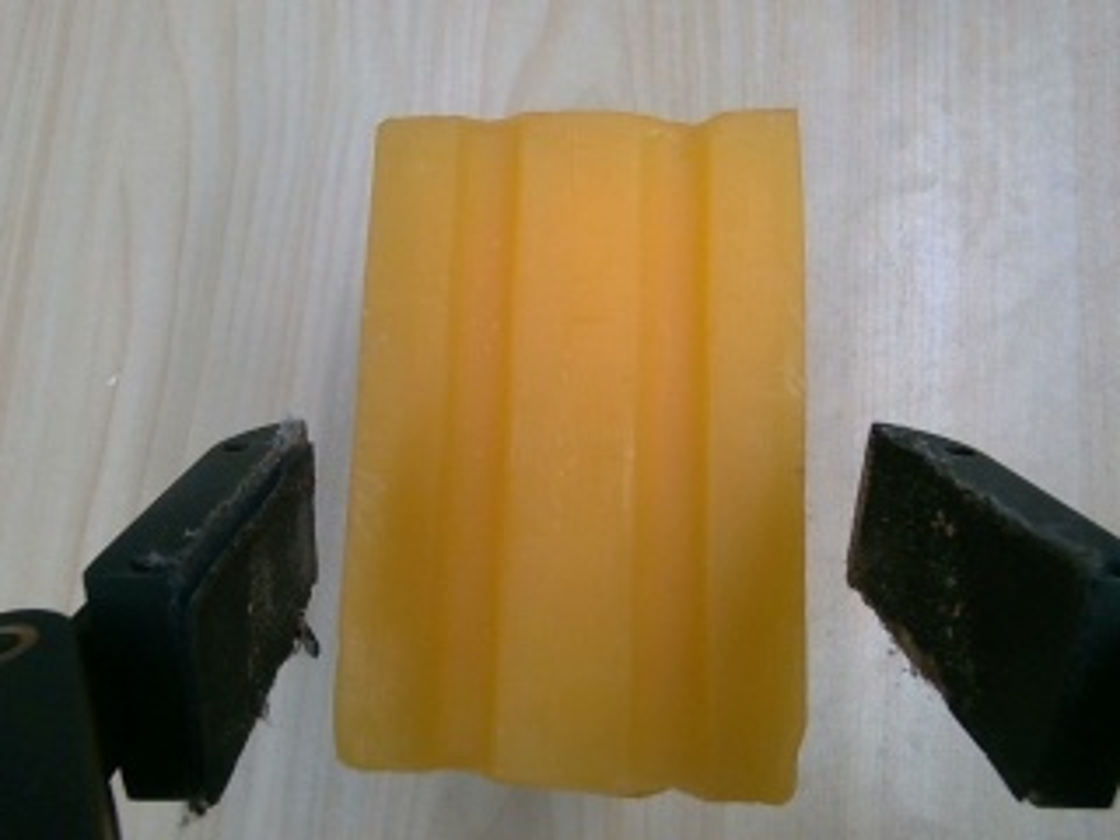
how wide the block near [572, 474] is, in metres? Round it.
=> 0.07 m
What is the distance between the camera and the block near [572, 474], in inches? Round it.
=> 5 in
